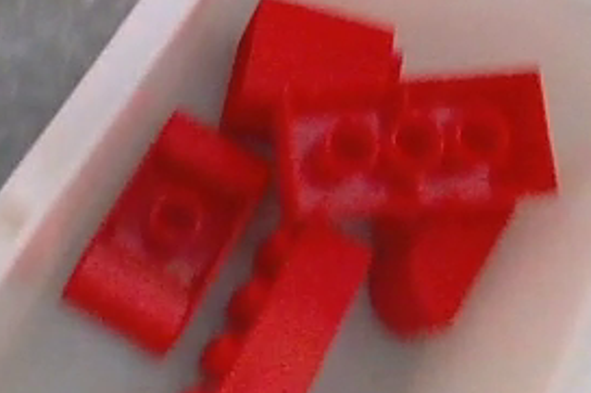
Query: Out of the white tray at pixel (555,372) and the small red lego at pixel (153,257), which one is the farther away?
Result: the small red lego
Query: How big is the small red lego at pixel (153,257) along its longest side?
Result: 2.3 in
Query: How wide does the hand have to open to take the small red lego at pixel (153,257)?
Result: 1.2 in
